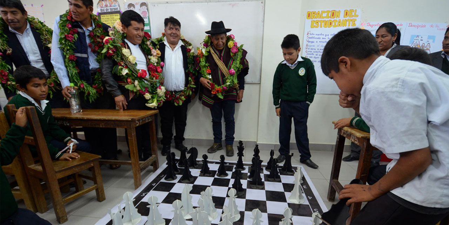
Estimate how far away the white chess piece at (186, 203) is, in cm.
130.3
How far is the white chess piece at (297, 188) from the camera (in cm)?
153.9
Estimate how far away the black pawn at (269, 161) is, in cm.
204.9
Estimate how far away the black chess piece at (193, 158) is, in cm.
206.2
